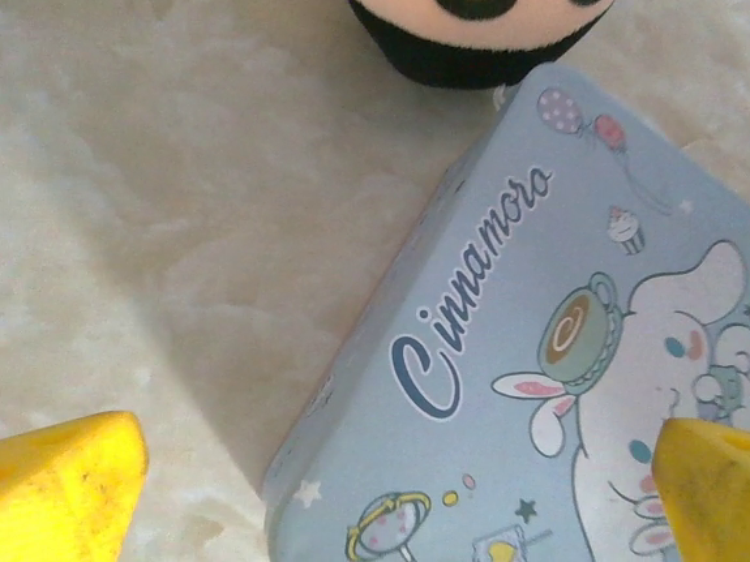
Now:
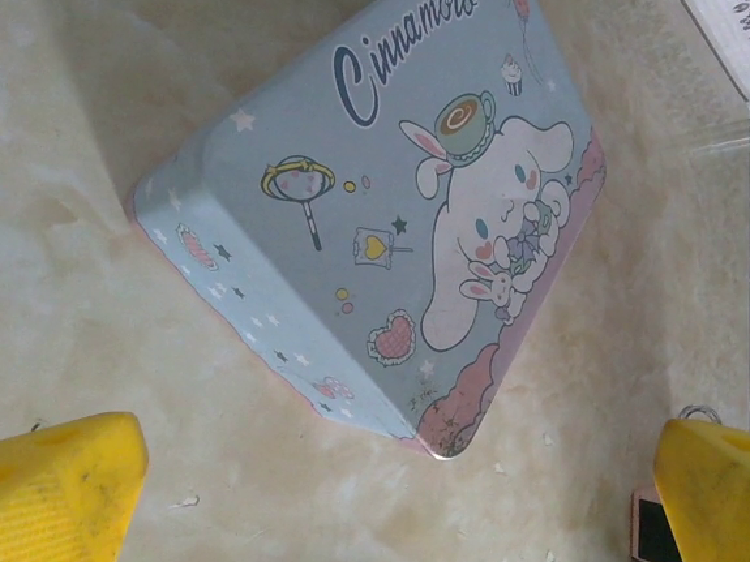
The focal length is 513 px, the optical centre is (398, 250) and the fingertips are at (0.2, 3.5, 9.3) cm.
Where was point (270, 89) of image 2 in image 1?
[332, 437]
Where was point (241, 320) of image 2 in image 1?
out of view
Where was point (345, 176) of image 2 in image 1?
[441, 489]
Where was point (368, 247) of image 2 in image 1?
[493, 558]
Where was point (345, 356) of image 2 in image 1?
out of view
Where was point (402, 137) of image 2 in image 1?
[499, 400]
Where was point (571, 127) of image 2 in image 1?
[734, 239]
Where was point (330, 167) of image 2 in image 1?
[420, 488]
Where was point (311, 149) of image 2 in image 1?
[392, 480]
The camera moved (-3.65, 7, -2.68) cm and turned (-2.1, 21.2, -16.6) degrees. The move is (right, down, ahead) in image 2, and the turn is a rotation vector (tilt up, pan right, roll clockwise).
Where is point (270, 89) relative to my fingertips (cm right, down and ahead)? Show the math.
Match in image 1: (332, 437)
Lens distortion: small
Corrected for the turn = (332, 437) rotated by (2.1, -21.2, 16.6) degrees = (65, 382)
Shift in y = 382 − 89 = 293 px
Pixels from centre = 382 − 250 = 132 px
Depth = (focal length × move down − pixels from centre × move ahead) / shift = (513 × 7 − 132 × (-2.68)) / 293 = (3591 − (-353.76)) / 293 = 3944.76 / 293 = 13.5 cm
Right of the camera = (x − centre x) × depth / focal length = (270 − 398) × 13.5 / 513 = -3.4 cm
Down from the camera = (y − centre y) × depth / focal length = (89 − 250) × 13.5 / 513 = -4.2 cm
Offset = (right, down, depth) − fingertips = (-3.4, -4.2, 13.5) − (0.2, 3.5, 9.3) = (-3.6, -7.7, 4.2) cm
Is that point where the fingertips would close? no
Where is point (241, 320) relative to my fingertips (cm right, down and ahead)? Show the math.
Match in image 1: out of view, so can't triangulate
Estimated depth ≈ 18.2 cm
Right of the camera = (x − centre x) × depth / focal length = (241 − 398) × 18.2 / 513 = -5.6 cm
Down from the camera = (y − centre y) × depth / focal length = (320 − 250) × 18.2 / 513 = 2.5 cm
Offset = (right, down, depth) − fingertips = (-5.6, 2.5, 18.2) − (0.2, 3.5, 9.3) = (-5.8, -1.0, 8.9) cm
Is that point where the fingertips would close? no
